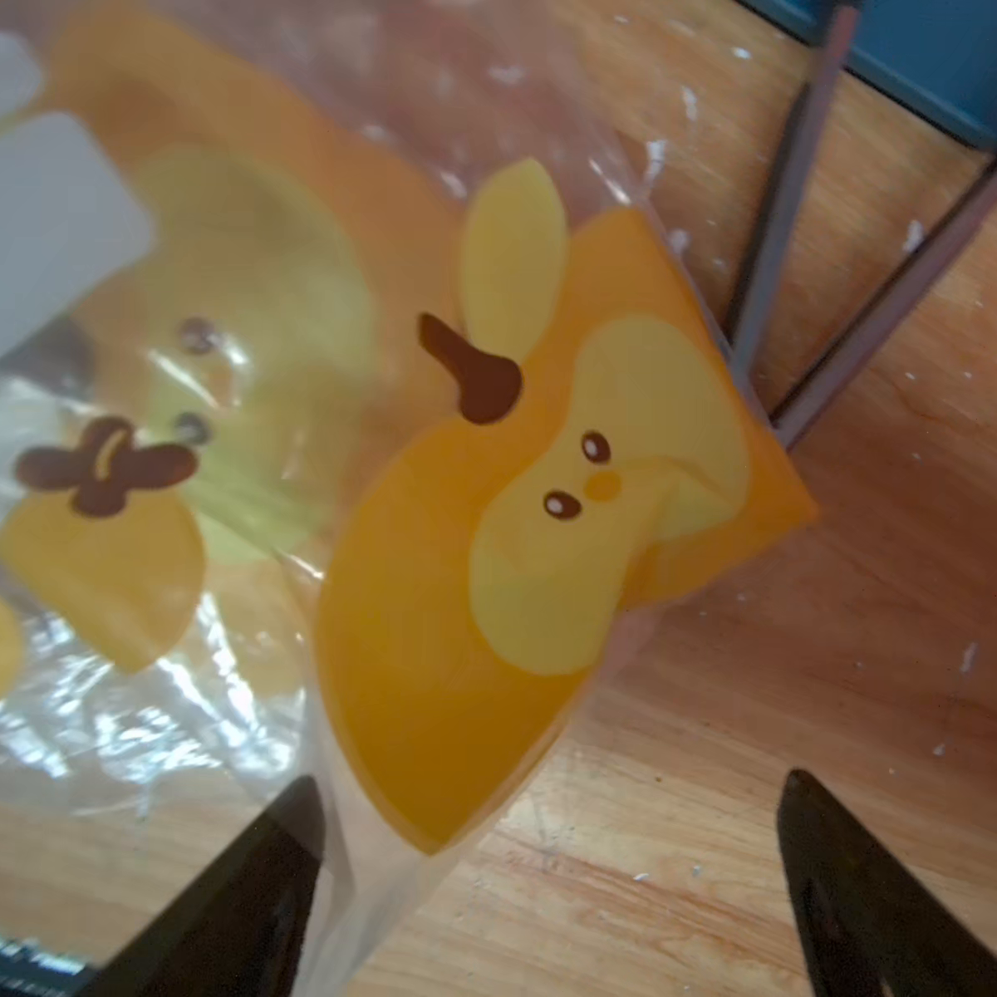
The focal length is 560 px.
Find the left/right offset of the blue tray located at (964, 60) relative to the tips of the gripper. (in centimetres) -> Measured sideways from the fingers, the position of the blue tray located at (964, 60) is 15.0 centimetres to the right.
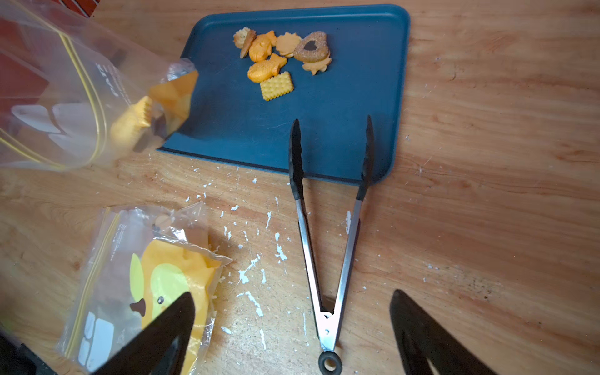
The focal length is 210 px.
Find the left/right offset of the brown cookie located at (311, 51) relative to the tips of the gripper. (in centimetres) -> Measured sideways from the fingers, the position of the brown cookie located at (311, 51) is 2.3 centimetres to the right.
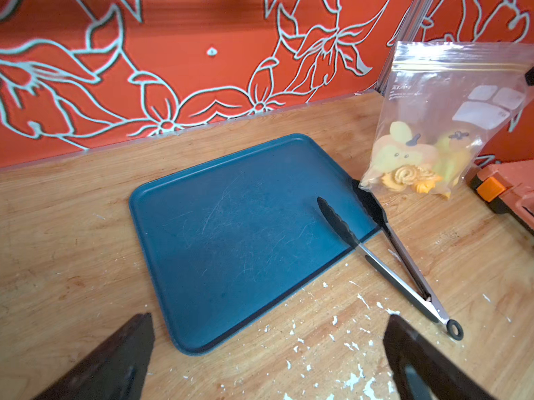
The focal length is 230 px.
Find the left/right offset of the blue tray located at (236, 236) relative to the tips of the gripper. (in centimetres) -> Measured sideways from the fingers, the position of the blue tray located at (236, 236) is 5.0 centimetres to the left.
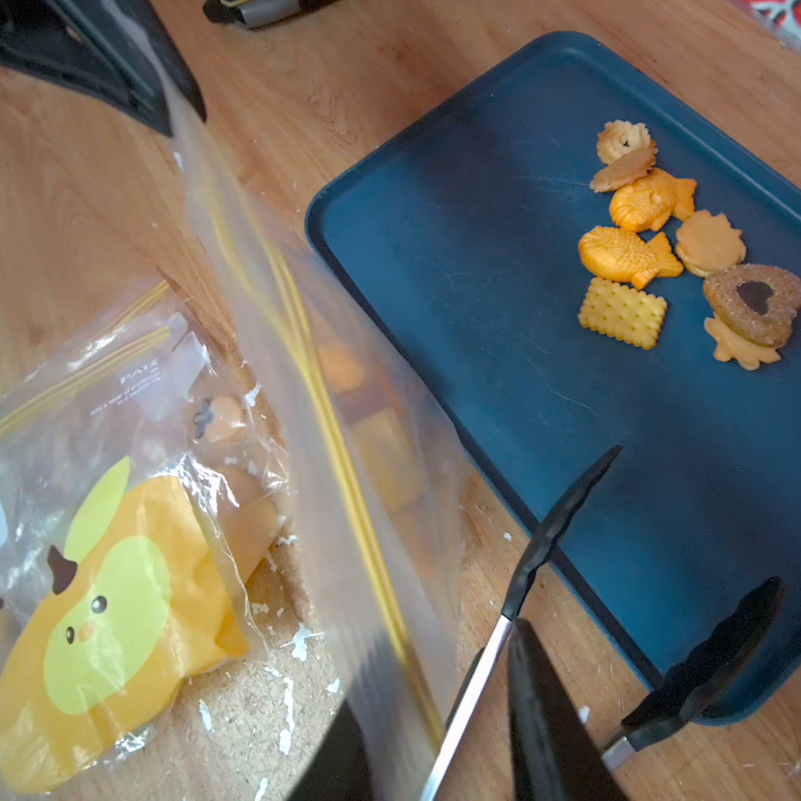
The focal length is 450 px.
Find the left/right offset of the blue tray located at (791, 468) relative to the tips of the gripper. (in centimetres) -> Measured sideways from the fingers, the position of the blue tray located at (791, 468) is 18.5 centimetres to the right.
